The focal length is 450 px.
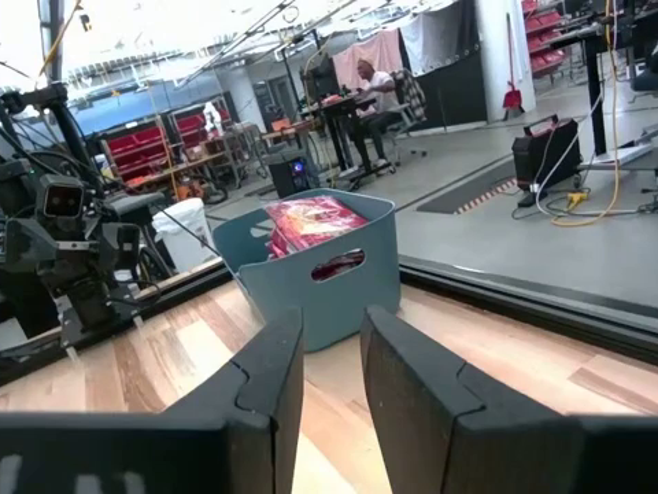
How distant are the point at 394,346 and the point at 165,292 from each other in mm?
760

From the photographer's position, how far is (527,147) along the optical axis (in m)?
2.689

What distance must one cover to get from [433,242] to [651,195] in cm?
111.1

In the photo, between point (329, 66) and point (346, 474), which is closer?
point (346, 474)

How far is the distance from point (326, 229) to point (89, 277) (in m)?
0.395

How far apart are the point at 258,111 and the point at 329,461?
5176 millimetres

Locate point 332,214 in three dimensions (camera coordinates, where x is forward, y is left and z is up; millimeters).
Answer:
(564, -3, 40)

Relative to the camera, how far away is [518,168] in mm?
2807

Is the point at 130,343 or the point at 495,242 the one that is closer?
the point at 130,343

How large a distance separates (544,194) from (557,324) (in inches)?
108.06

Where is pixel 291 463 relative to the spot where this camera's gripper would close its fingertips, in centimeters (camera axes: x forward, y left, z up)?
(-2.9, 0.8, -2.0)

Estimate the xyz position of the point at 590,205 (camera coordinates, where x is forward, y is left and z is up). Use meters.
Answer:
(2.560, -1.420, 0.229)

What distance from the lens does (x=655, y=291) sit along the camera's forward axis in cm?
170.2

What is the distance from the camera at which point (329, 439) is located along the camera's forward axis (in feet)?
1.118

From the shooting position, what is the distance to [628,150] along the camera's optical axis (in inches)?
116.41

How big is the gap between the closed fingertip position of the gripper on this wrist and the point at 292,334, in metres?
0.023

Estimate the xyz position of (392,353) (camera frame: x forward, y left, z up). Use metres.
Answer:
(0.082, -0.011, -0.019)

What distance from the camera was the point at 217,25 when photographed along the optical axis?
15.626ft

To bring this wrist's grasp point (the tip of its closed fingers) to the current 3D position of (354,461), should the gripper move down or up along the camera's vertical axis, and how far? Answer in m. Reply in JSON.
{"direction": "down", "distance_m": 0.132}

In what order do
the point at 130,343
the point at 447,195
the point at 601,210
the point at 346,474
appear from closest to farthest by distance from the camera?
the point at 346,474 < the point at 130,343 < the point at 601,210 < the point at 447,195

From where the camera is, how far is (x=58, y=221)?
0.544 m

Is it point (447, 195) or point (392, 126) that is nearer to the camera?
point (447, 195)

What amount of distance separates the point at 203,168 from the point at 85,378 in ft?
14.325

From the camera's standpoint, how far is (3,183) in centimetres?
54.8

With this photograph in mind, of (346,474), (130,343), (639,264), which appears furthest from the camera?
(639,264)

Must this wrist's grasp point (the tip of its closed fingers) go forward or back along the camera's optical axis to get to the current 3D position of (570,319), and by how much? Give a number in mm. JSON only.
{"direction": "forward", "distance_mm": 288}

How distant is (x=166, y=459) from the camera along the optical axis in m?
0.035
